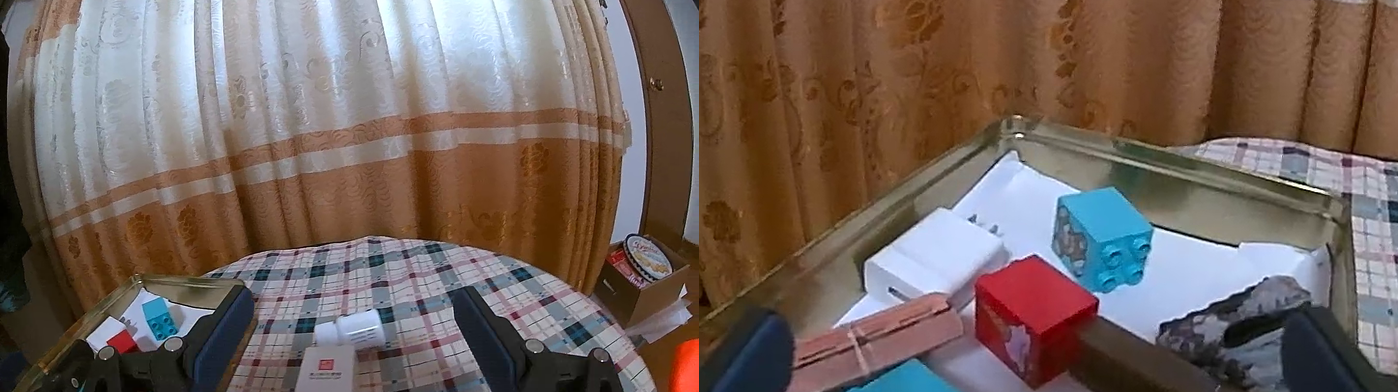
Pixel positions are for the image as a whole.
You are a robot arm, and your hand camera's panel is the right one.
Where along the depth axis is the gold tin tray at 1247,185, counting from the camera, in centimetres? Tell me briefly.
The gold tin tray at 1247,185 sits 30 centimetres from the camera.
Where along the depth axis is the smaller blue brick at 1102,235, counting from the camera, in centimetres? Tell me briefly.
The smaller blue brick at 1102,235 sits 26 centimetres from the camera.
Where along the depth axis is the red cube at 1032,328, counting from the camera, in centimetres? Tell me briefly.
The red cube at 1032,328 sits 20 centimetres from the camera.
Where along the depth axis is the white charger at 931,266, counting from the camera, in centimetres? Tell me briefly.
The white charger at 931,266 sits 24 centimetres from the camera.
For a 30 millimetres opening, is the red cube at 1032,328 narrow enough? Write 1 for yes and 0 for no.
0
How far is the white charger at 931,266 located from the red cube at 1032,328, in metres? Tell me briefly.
The white charger at 931,266 and the red cube at 1032,328 are 0.06 metres apart.
